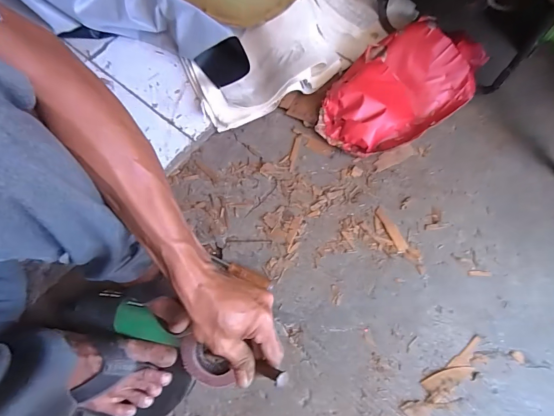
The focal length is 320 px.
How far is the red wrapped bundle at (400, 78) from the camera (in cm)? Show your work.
Opposite edges: (328, 143), (476, 43)
Actual span ≈ 35.1 cm
Apparent span = √((476 − 328)² + (143 − 43)²) = 179 px
Depth = focal length × actual span / apparent span = 320 × 35.1 / 179 = 62.7 cm
